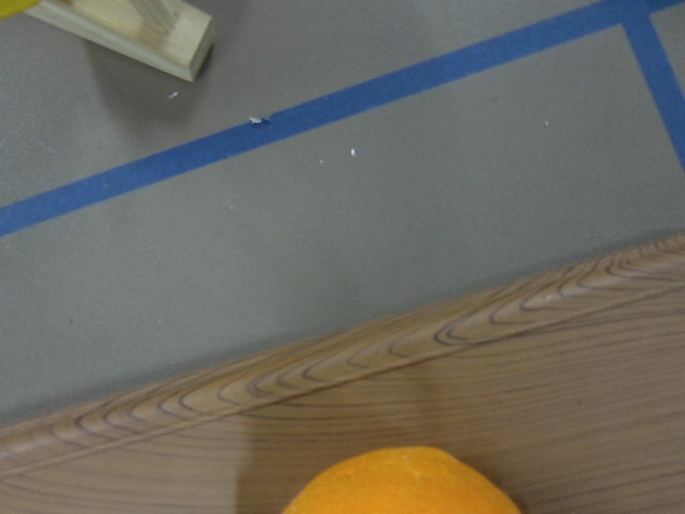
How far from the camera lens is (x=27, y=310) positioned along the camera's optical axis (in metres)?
0.174

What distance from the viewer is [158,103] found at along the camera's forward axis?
0.178 metres

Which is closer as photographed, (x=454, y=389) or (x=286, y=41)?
(x=454, y=389)

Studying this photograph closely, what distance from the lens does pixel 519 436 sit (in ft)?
0.487

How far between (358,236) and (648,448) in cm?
10.9

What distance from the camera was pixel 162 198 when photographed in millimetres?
175

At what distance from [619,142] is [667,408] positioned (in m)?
0.087

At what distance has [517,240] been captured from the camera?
0.550 ft

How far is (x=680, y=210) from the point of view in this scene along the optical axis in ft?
0.544

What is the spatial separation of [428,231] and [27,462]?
0.151 m

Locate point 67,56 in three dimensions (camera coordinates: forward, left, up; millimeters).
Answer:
(181, 101, 74)

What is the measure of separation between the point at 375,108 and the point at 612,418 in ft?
0.407

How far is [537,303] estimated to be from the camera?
15.0 cm

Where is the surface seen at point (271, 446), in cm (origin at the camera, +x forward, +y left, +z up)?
(15.4, 2.2, -5.8)

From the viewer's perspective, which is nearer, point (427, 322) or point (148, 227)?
point (427, 322)

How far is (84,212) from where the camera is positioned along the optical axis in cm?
17.6

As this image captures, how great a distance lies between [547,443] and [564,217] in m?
0.073

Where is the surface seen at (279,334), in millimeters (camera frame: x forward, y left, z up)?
(169, 21, -26)

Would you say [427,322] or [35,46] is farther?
[35,46]

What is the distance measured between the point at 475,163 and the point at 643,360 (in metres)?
0.080

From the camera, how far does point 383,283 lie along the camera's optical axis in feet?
0.553
